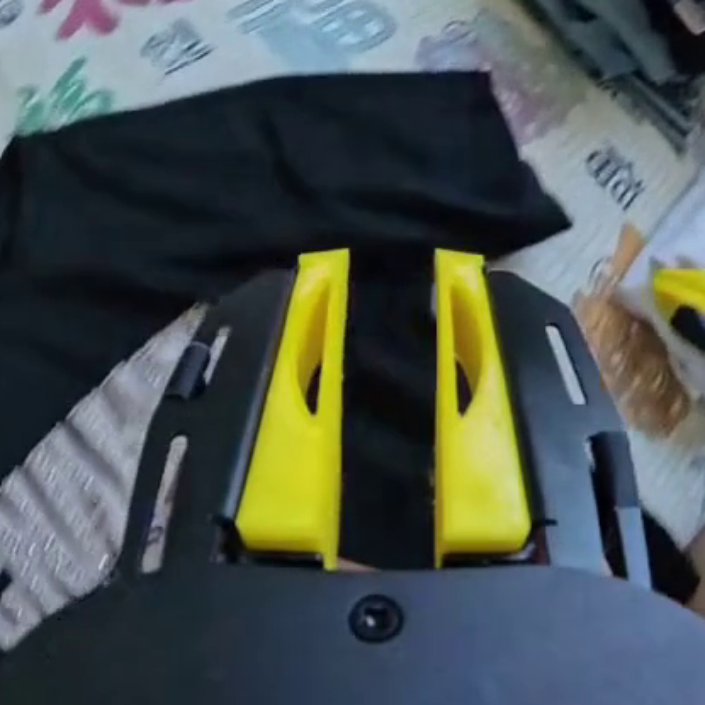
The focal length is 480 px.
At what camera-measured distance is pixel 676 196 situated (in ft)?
1.527

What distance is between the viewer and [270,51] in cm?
43.2

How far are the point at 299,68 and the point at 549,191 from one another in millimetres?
293

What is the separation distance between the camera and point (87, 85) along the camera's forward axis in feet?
1.327

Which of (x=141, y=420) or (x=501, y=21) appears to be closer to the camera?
(x=141, y=420)

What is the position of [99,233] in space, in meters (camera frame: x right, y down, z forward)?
(-0.223, -0.094, 0.375)

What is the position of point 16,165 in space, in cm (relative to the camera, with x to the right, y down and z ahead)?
(-32.8, -15.9, 36.8)

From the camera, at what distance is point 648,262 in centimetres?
41.4

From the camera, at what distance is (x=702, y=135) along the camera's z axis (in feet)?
1.595

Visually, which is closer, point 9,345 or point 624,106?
point 9,345

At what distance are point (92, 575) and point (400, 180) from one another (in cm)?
43.6

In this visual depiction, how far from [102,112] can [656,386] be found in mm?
625

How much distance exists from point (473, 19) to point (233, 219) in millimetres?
393

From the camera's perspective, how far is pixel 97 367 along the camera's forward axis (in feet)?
1.226

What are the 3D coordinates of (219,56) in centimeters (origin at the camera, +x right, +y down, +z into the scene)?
(-14.7, -30.2, 42.5)

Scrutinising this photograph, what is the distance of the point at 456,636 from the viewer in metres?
0.052

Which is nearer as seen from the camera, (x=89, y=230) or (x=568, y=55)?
(x=89, y=230)

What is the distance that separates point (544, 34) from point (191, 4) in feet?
1.466

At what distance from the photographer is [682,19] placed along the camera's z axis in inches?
14.82

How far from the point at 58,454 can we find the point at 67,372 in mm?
70

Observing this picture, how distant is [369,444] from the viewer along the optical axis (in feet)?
1.247
